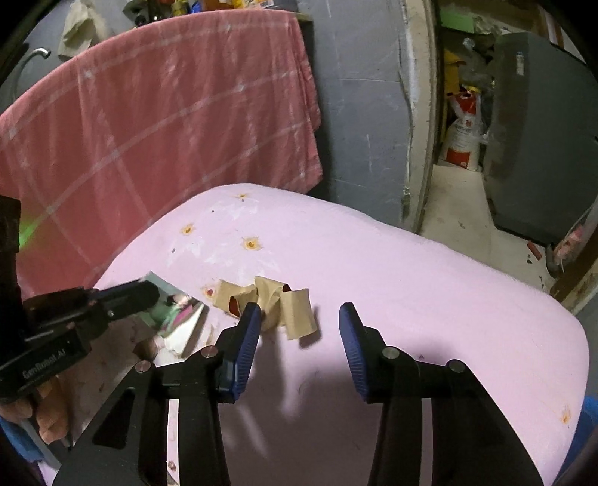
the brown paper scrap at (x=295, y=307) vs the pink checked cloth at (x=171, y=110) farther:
pink checked cloth
